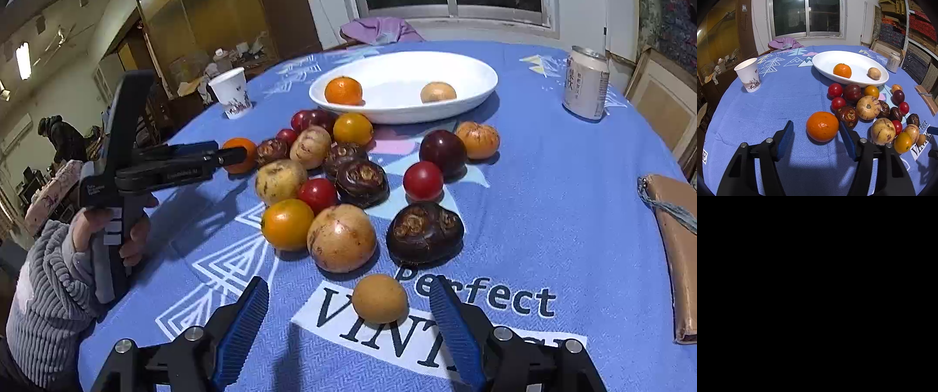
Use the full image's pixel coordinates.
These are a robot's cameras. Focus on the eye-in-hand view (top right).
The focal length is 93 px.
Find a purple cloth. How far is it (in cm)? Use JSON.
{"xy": [784, 42], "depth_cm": 88.5}
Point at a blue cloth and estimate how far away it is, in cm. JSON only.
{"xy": [781, 98], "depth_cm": 20.1}
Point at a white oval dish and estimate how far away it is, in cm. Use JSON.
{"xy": [827, 66], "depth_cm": 29.4}
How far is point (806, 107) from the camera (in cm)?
18.0
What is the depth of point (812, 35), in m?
1.189
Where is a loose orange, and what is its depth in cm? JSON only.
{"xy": [822, 126], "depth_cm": 11.1}
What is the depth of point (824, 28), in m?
1.142
